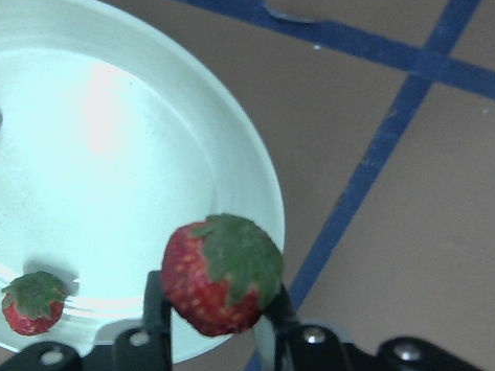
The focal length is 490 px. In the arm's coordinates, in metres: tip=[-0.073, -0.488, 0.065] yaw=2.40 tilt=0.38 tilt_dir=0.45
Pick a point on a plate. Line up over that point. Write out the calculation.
Plate: at (120, 143)
Spot straight below the gripper: (228, 195)
Offset right in the picture ≈ -0.047 m
Offset up in the picture ≈ 0.019 m
Picture right, in the arm's axes = (cos(yaw), sin(yaw)) = (cos(2.40), sin(2.40)) = (-0.737, 0.675)
Picture up, in the arm's axes = (-sin(yaw), cos(yaw)) = (-0.675, -0.737)
Move = offset right * picture right + offset up * picture up = -0.047 * (-0.737, 0.675) + 0.019 * (-0.675, -0.737) = (0.022, -0.046) m
Target = tip + move = (-0.073, -0.488) + (0.022, -0.046) = (-0.051, -0.534) m
Distance to move = sqrt(0.022^2 + (-0.046)^2) = 0.051 m
Lined up to begin with (within 0.02 m)? 0.051 >= 0.02, so no
